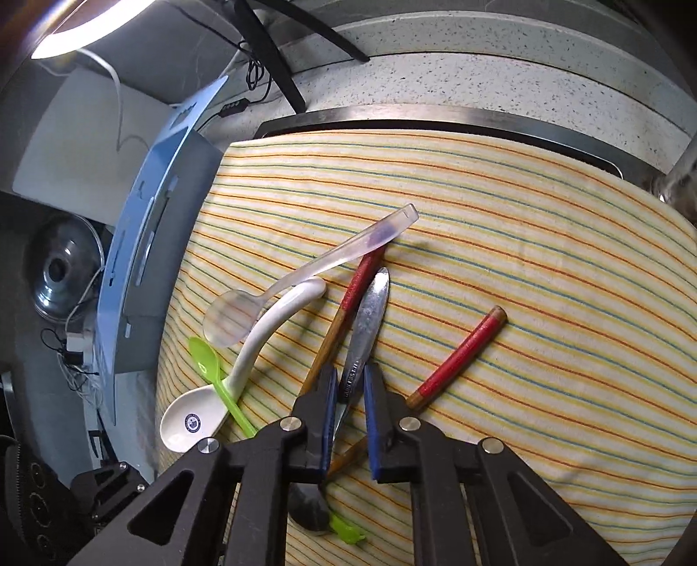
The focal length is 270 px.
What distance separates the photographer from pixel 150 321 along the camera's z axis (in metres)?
0.21

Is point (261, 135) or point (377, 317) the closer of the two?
point (377, 317)

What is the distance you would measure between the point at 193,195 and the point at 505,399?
27.7 cm

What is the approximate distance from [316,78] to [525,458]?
38.2 centimetres

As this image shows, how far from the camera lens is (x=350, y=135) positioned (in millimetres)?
146

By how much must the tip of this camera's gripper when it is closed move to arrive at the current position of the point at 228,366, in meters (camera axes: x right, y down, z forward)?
(-0.084, 0.008, 0.036)

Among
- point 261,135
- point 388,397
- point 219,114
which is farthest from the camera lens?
point 219,114

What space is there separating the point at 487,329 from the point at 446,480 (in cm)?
6.2

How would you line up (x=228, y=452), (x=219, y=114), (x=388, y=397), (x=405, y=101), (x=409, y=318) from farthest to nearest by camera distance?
(x=219, y=114) → (x=405, y=101) → (x=409, y=318) → (x=388, y=397) → (x=228, y=452)

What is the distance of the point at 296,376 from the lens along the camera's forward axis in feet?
0.46

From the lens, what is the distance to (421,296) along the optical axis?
0.12 metres

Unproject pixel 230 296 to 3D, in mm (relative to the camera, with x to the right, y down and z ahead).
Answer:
(-82, -3, 171)

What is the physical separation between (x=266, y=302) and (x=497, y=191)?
0.14m

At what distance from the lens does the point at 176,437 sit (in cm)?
15.0

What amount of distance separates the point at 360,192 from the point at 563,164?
11.1 cm

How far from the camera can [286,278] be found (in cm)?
14.5

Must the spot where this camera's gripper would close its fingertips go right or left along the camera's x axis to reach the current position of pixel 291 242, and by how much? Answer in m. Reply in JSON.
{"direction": "left", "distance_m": 0.036}

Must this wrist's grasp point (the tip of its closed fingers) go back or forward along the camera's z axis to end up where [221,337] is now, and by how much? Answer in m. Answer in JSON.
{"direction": "forward", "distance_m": 0.039}

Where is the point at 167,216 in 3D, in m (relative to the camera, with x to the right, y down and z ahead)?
(-0.164, -0.076, 0.191)

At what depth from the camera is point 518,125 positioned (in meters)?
0.13

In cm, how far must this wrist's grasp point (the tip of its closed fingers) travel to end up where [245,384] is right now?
7.4

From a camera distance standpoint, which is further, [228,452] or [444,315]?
[444,315]

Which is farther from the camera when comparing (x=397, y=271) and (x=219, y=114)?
(x=219, y=114)

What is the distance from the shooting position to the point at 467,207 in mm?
110

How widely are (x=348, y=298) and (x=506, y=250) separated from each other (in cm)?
7.6

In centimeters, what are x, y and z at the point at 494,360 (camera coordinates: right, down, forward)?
(5.8, 2.4, 9.6)

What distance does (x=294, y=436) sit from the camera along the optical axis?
73mm
